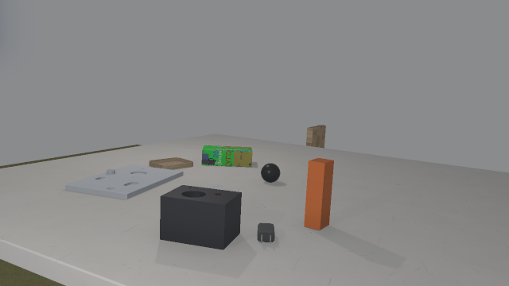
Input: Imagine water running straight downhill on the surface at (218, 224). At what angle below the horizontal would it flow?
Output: Roughly 90°.
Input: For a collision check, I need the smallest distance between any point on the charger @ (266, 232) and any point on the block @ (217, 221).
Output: Roughly 1.0 inches.
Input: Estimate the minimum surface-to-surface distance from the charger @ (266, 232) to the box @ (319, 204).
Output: Roughly 2.5 inches.
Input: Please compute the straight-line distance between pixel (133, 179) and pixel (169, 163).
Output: Roughly 8.5 inches.
